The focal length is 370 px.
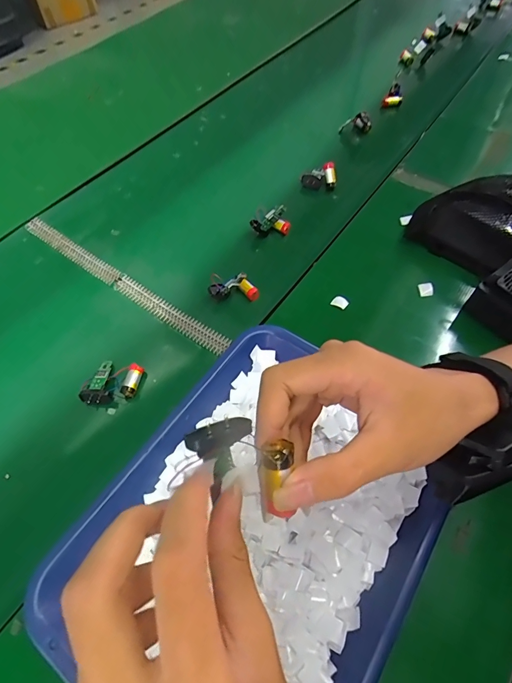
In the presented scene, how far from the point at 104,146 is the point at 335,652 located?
2.449 ft

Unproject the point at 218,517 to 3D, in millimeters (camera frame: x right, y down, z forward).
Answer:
(-17, 78, 162)

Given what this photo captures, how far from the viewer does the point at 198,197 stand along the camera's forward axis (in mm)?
588

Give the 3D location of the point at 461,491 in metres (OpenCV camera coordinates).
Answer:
(0.124, 0.091, 0.222)

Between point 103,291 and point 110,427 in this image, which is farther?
point 103,291

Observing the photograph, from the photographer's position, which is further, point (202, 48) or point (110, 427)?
point (202, 48)

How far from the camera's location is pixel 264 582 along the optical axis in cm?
29.5

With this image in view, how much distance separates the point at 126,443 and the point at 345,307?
0.311 meters

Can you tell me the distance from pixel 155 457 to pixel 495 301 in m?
0.402

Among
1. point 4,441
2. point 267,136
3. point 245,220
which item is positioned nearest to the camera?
point 4,441

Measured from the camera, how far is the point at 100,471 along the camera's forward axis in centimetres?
40.8

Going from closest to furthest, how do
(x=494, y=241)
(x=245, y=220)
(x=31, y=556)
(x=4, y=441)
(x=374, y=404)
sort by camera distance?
1. (x=374, y=404)
2. (x=31, y=556)
3. (x=4, y=441)
4. (x=494, y=241)
5. (x=245, y=220)

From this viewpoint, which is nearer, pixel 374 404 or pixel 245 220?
pixel 374 404

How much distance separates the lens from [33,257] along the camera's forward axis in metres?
0.533

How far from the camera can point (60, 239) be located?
544mm

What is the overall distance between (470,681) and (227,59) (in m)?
0.992

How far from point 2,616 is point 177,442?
0.675 ft

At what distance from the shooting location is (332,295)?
0.475 meters

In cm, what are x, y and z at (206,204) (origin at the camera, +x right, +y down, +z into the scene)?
(-7.7, -21.4, 57.2)

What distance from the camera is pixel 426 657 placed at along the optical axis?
29.2 centimetres

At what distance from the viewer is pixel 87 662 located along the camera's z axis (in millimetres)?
111

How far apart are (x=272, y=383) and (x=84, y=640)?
11.6 cm

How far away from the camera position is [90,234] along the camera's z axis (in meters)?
0.560
